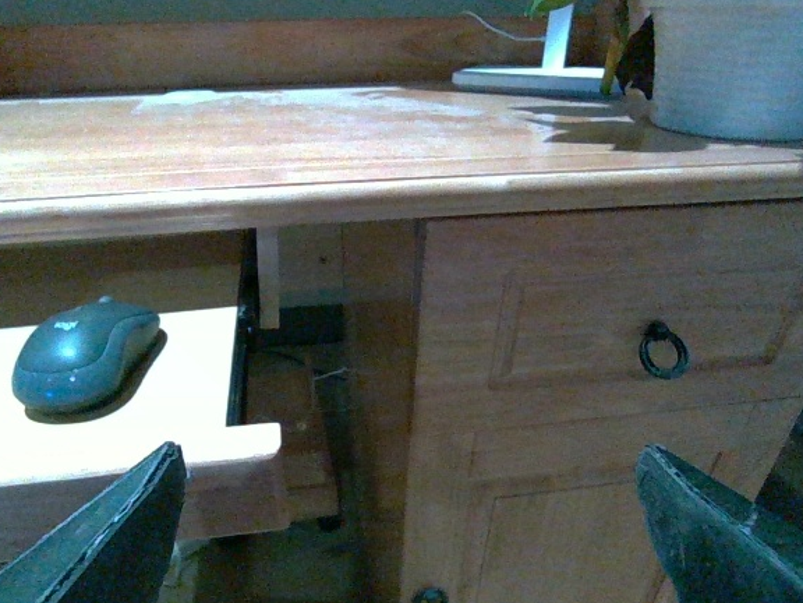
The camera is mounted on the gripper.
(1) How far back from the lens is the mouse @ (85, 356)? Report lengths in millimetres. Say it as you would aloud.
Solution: Two hundred seventy-one millimetres.
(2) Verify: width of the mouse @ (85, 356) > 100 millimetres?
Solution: No.
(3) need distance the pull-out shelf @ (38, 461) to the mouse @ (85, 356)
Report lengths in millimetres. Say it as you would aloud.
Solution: Sixty-six millimetres.
